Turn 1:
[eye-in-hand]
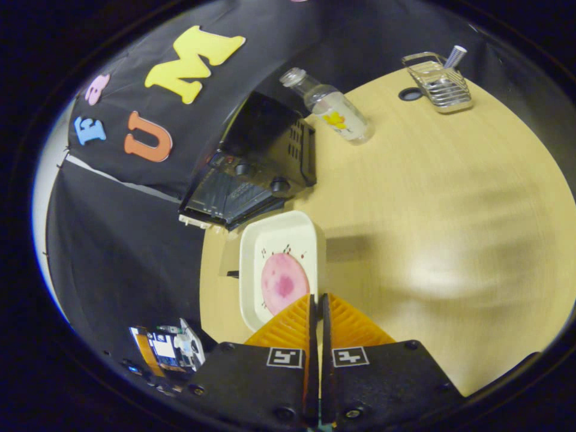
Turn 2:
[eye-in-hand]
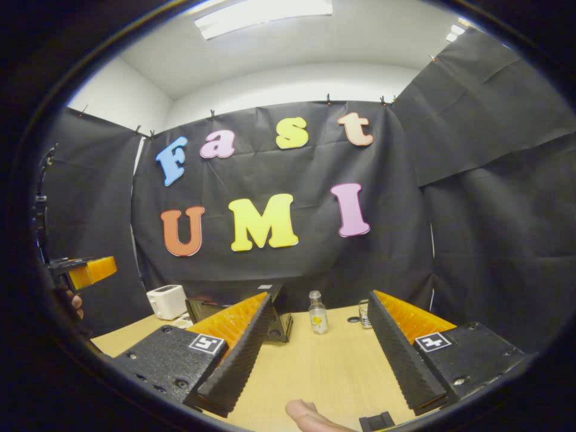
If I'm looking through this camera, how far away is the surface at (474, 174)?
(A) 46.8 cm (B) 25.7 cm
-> A
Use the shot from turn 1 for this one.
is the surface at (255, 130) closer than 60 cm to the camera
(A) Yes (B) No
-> A
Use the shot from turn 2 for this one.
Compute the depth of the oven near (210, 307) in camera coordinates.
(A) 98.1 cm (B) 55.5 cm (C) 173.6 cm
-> B
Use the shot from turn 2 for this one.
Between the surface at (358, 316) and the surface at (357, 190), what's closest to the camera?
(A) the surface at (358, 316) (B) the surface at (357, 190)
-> A
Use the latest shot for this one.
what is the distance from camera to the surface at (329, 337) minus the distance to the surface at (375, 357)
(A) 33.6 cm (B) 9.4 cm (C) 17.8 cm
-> C
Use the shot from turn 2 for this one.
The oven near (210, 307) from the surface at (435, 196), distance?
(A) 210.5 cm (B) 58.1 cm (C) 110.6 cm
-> C
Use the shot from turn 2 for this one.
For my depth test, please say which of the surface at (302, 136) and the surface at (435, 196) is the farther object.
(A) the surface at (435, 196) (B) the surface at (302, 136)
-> B
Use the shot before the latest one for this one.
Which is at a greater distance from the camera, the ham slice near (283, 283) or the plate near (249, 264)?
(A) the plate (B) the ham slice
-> A
